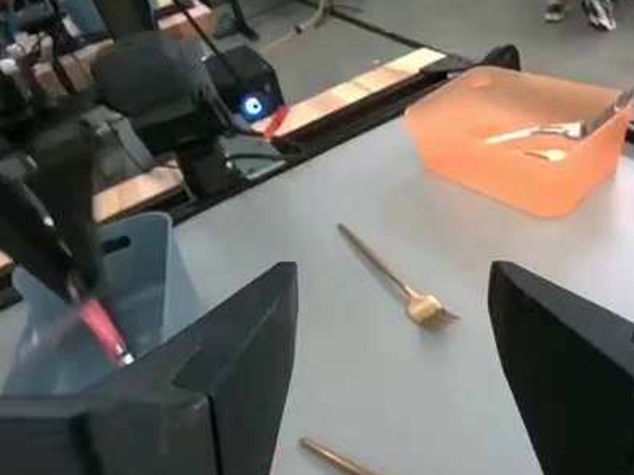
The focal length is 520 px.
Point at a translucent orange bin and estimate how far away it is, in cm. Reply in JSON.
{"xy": [493, 101], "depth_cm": 57.7}
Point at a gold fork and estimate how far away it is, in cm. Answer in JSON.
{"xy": [429, 315], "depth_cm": 39.5}
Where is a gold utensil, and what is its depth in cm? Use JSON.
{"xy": [350, 466], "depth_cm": 31.6}
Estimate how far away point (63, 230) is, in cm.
24.7
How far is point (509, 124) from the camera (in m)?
0.58
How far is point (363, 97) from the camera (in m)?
0.70
